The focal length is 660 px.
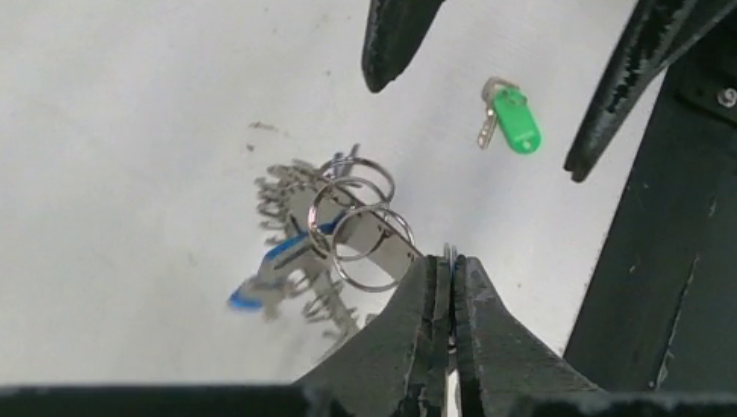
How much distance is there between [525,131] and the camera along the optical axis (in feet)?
1.430

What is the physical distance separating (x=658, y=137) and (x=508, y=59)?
0.395 feet

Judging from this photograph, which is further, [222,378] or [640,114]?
[640,114]

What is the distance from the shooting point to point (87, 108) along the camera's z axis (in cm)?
43.7

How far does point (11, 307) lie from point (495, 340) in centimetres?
37.9

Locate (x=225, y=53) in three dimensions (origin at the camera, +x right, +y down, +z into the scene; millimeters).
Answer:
(-93, -103, 451)

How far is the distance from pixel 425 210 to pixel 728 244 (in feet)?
0.690

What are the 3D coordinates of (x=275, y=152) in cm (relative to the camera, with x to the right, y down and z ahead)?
(-5.8, -3.6, 43.2)

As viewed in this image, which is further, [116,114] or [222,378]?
[116,114]

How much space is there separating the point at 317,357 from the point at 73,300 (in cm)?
14.3

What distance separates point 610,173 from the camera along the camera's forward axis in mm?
434

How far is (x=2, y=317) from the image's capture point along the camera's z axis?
1.315 ft

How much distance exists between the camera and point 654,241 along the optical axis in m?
0.422

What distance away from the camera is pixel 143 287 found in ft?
1.336

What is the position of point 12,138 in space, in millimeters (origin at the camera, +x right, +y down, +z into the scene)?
(-214, -43, 430)

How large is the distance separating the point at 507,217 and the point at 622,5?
0.195 m

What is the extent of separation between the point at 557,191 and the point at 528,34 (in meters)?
0.120

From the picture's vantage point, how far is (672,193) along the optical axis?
1.417 ft

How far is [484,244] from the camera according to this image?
0.419m

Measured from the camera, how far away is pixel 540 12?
0.468 meters
